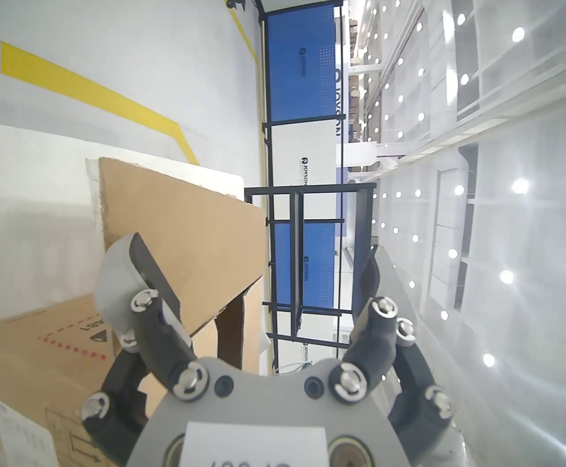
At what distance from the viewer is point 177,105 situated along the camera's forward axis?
126.2 centimetres

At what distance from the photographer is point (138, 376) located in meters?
0.080

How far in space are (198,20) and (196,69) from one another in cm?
37.4

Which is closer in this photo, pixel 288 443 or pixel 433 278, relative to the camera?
pixel 288 443

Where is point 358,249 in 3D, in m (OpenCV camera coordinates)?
(0.448, 0.059, 1.073)

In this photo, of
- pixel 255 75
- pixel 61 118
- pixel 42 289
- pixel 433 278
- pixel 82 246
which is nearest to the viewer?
pixel 42 289

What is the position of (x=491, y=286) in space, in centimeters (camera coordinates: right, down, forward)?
(389.8, 86.0, 348.2)

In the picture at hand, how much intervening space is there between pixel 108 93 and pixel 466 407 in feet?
19.779

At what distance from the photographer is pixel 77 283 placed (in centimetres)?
22.3

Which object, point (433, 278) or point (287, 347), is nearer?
point (287, 347)

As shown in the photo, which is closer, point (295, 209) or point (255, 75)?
point (295, 209)

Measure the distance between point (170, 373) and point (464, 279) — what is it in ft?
18.911

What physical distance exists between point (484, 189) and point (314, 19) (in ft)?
13.037

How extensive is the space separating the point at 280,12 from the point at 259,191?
10.574 ft

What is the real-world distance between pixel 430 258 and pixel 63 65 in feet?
20.150

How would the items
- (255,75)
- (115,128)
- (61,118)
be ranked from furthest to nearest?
(255,75) → (115,128) → (61,118)

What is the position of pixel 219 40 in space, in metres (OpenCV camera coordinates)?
(-0.430, -1.686, 1.716)

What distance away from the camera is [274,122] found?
295.4 cm

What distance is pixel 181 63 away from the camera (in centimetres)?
126.8

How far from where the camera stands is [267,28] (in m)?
2.702

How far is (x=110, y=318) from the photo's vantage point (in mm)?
78

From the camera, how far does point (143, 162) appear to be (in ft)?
0.991

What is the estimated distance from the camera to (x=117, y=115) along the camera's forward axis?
2.905 ft
